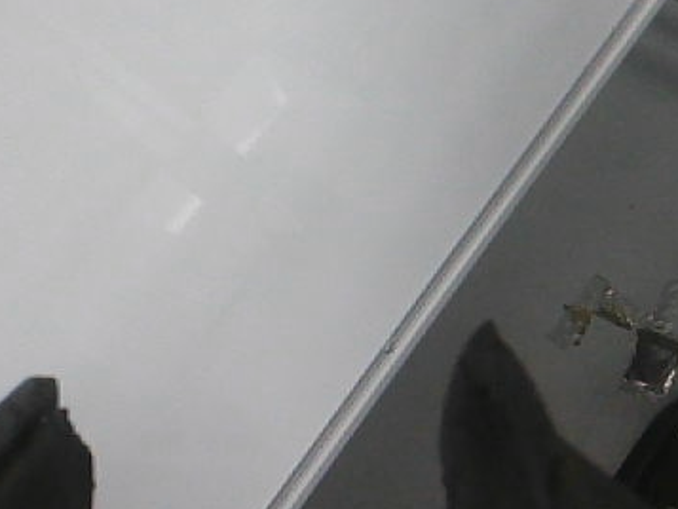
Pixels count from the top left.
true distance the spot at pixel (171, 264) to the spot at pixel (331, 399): 11.8 centimeters
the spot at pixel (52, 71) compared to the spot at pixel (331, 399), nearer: the spot at pixel (52, 71)
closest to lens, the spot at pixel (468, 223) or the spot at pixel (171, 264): the spot at pixel (171, 264)
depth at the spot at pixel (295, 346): 40.3 centimeters
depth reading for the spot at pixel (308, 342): 40.7 centimeters
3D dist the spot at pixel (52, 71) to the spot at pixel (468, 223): 22.2 centimeters
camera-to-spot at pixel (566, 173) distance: 118.4 centimeters
